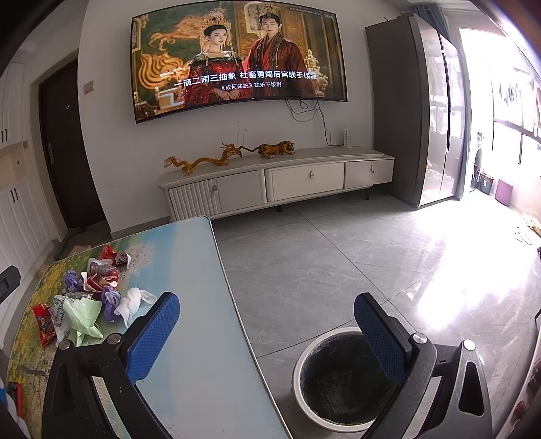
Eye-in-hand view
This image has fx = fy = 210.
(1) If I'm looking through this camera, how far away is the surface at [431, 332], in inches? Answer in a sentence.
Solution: The depth of the surface at [431, 332] is 22.7 inches.
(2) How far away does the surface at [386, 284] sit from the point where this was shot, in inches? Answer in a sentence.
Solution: The distance from the camera to the surface at [386, 284] is 33.2 inches.
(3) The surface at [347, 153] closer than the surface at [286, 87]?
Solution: No
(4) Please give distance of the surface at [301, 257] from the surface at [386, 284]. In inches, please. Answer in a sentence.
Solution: The segment joining the surface at [301, 257] and the surface at [386, 284] has a length of 18.2 inches.
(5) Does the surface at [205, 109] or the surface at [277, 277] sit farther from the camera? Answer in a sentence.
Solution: Of the surface at [205, 109] and the surface at [277, 277], the one with the larger depth is the surface at [205, 109].
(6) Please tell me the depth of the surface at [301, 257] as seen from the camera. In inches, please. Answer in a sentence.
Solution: From the viewpoint of this photo, the surface at [301, 257] is 42.5 inches away.
